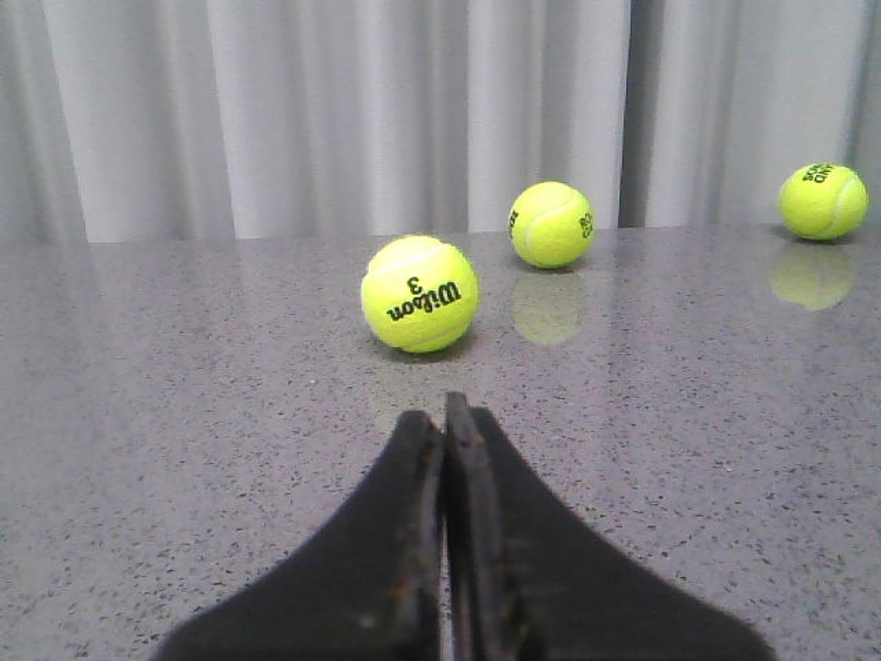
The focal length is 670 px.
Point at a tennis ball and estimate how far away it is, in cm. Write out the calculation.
Pixel: (420, 288)
Edges: (361, 294), (478, 294)
Apparent span = 478 - 361 = 117 px
Physical span ≈ 6.6 cm
Depth = focal length × physical span / apparent span = 670 × 6.6 / 117 = 37.8 cm
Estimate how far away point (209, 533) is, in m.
0.252
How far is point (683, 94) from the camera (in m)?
0.627
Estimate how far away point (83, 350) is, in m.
0.417
